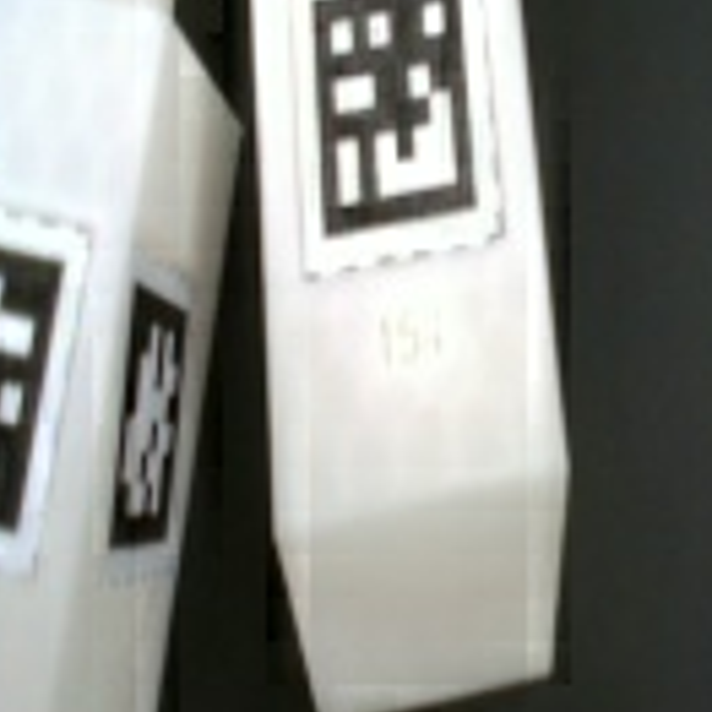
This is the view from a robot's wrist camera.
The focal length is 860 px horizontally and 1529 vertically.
Tell me which of the surface at (x=676, y=8) and the surface at (x=35, y=8) is more distant from the lens. the surface at (x=676, y=8)
Work out whether the surface at (x=19, y=540) or the surface at (x=633, y=622) is the more distant one. the surface at (x=633, y=622)
the depth at the surface at (x=356, y=372)? A rough figure will do. Say it as you would aloud. four inches
